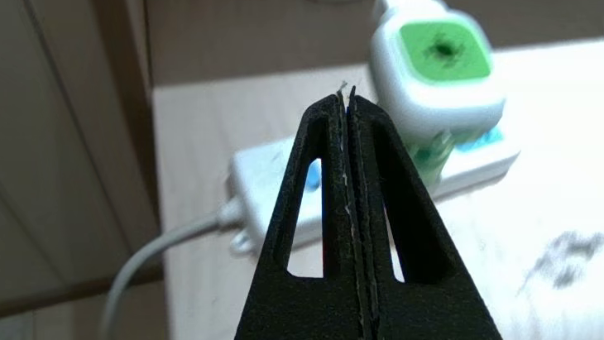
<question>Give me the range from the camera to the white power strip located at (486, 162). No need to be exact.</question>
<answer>296 mm</answer>
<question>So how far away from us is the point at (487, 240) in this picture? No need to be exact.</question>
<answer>294 mm</answer>
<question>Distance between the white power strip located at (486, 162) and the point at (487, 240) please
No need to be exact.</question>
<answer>42 mm</answer>
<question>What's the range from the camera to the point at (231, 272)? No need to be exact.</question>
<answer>282 mm</answer>
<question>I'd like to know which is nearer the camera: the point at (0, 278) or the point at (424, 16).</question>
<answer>The point at (424, 16)</answer>
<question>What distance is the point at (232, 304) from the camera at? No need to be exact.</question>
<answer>274 mm</answer>
